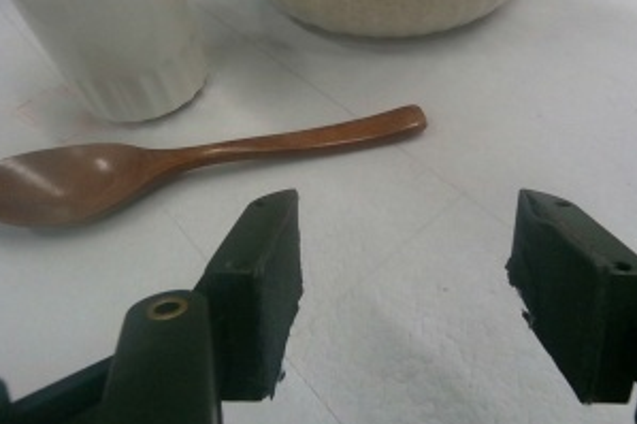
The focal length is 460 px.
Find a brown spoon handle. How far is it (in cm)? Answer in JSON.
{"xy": [390, 126], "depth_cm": 20.2}
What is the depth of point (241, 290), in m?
0.07
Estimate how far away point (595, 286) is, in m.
0.07
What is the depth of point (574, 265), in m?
0.08
